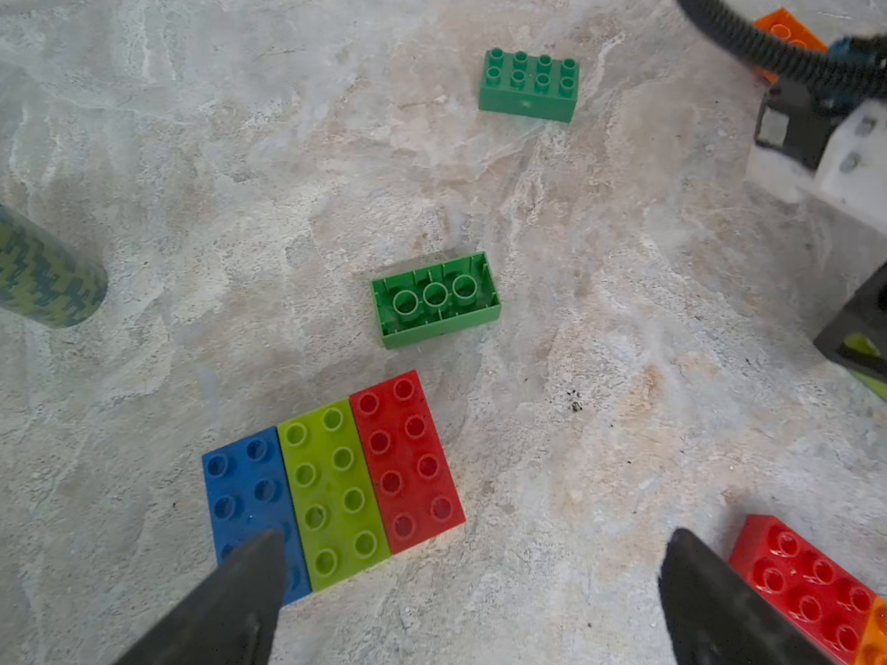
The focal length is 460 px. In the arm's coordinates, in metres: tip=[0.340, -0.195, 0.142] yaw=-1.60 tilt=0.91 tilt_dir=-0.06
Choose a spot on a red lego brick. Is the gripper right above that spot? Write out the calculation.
Red lego brick: at (416, 492)
Spot straight below the gripper: (464, 529)
Gap right in the image ≈ -0.019 m
Gap up in the image ≈ 0.013 m
Image right, in the arm's axes = (cos(yaw), sin(yaw)) = (cos(-1.60), sin(-1.60)) = (-0.029, -1.000)
Image up, in the arm's axes = (-sin(yaw), cos(yaw)) = (1.000, -0.029)
Move = gap right * image right + gap up * image up = -0.019 * (-0.029, -1.000) + 0.013 * (1.000, -0.029) = (0.014, 0.019) m
New position = tip + move = (0.340, -0.195) + (0.014, 0.019) = (0.354, -0.176) m
Length of the move = sqrt(0.014^2 + 0.019^2) = 0.024 m
Lined up (within 0.02 m)? 0.024 >= 0.02, so no
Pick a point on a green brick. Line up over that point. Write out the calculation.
Green brick: at (439, 299)
Spot straight below the gripper: (464, 529)
Gap right in the image ≈ -0.015 m
Gap up in the image ≈ 0.104 m
Image right, in the arm's axes = (cos(yaw), sin(yaw)) = (cos(-1.60), sin(-1.60)) = (-0.029, -1.000)
Image up, in the arm's axes = (-sin(yaw), cos(yaw)) = (1.000, -0.029)
Move = gap right * image right + gap up * image up = -0.015 * (-0.029, -1.000) + 0.104 * (1.000, -0.029) = (0.104, 0.012) m
New position = tip + move = (0.340, -0.195) + (0.104, 0.012) = (0.444, -0.183) m
Length of the move = sqrt(0.104^2 + 0.012^2) = 0.105 m
Lined up already (within 0.02 m)? 0.105 >= 0.02, so no
